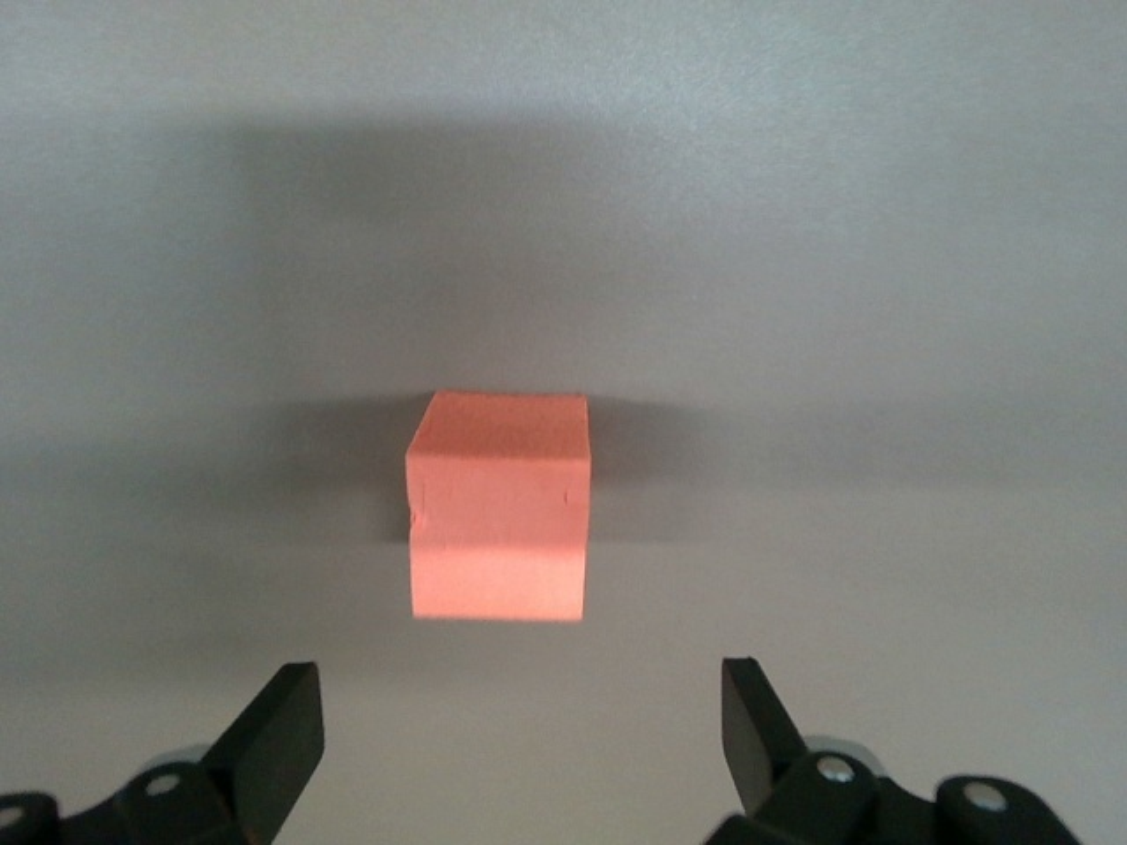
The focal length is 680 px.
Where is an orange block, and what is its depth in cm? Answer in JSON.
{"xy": [499, 465], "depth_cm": 21.9}
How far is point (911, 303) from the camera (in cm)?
25.7
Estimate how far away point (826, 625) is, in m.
0.314
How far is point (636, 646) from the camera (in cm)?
31.9
